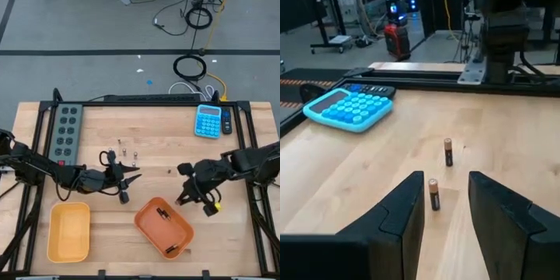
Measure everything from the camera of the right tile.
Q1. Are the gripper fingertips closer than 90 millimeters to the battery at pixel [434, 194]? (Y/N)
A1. N

